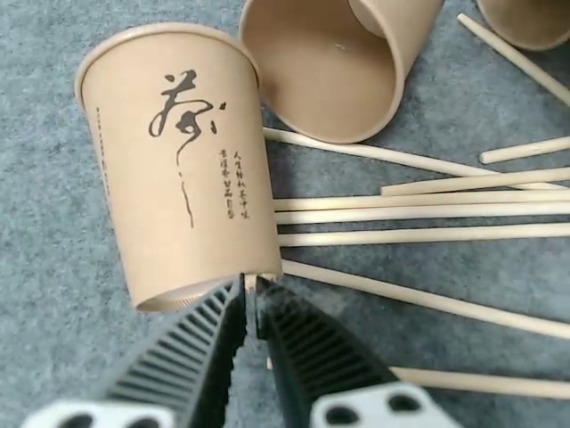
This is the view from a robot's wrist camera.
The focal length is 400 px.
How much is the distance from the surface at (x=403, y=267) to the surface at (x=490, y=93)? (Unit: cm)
7.5
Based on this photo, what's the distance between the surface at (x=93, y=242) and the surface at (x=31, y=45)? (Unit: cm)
8.8
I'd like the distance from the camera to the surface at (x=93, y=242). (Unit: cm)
14.3
